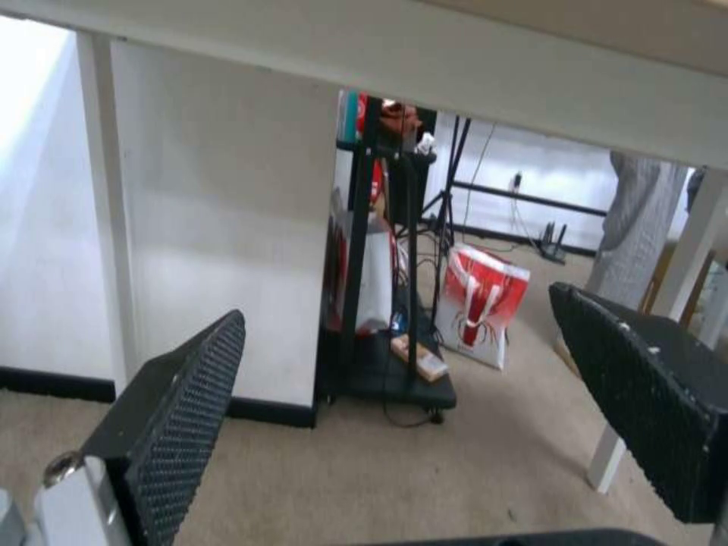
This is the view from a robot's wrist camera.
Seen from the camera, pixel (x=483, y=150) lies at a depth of 2894 mm.
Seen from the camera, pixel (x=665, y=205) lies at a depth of 1295 mm.
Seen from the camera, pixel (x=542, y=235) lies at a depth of 3098 mm.
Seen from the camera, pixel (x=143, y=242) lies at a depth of 836 mm.
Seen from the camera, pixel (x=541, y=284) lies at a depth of 2364 mm.
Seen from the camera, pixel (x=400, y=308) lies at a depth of 1451 mm.
